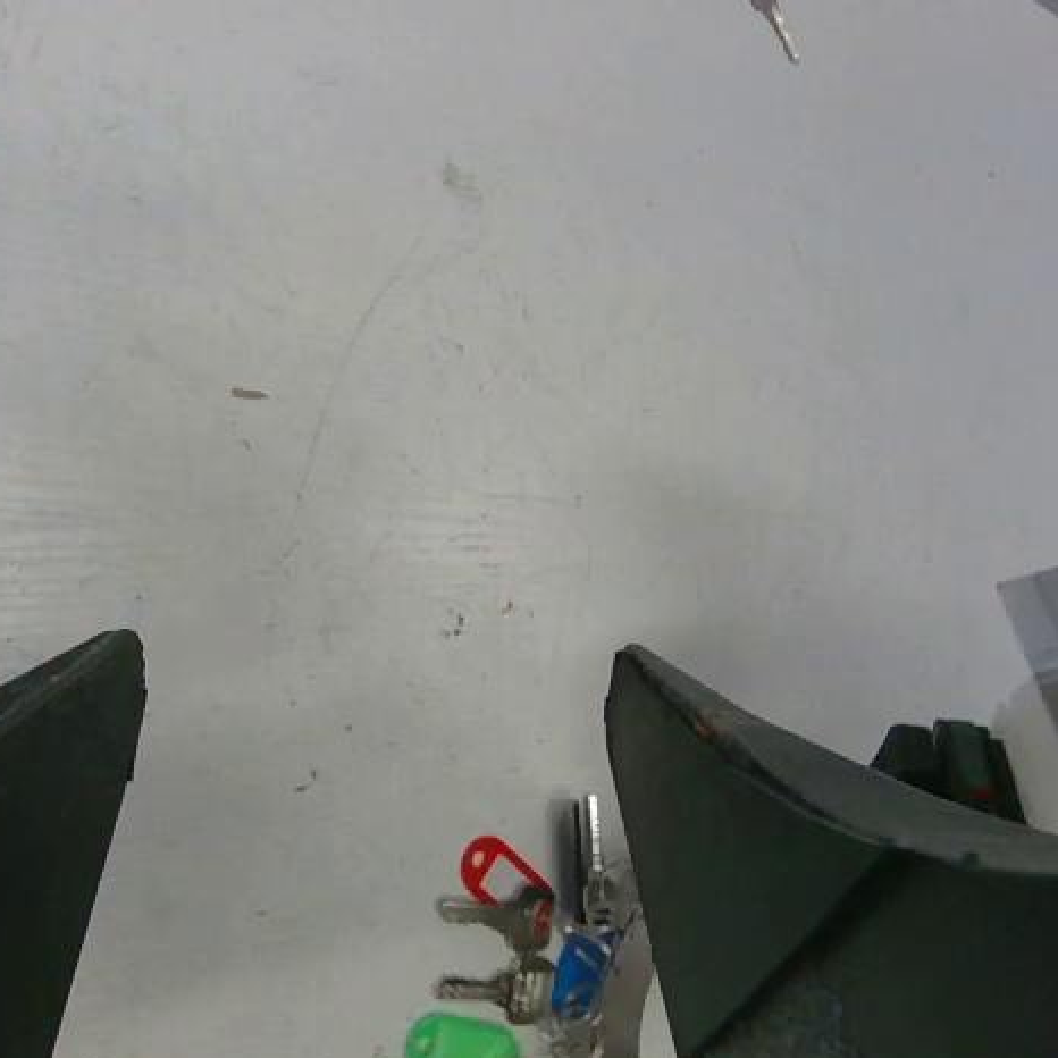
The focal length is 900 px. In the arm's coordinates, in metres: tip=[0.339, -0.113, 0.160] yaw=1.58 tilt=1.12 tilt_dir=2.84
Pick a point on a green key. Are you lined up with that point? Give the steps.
Green key: pixel (455, 1054)
Going straight down, the gripper lands at: (138, 667)
Error right in the image ≈ 0.121 m
Error up in the image ≈ -0.136 m
Image right, in the arm's axes = (cos(yaw), sin(yaw)) = (cos(1.58), sin(1.58)) = (-0.009, 1.000)
Image up, in the arm's axes = (-sin(yaw), cos(yaw)) = (-1.000, -0.009)
Move = error right * image right + error up * image up = 0.121 * (-0.009, 1.000) + (-0.136) * (-1.000, -0.009) = (0.135, 0.122) m
New position = tip + move = (0.339, -0.113) + (0.135, 0.122) = (0.474, 0.009) m
Distance to move = sqrt(0.135^2 + 0.122^2) = 0.182 m
Lined up (within 0.02 m)? 0.182 >= 0.02, so no
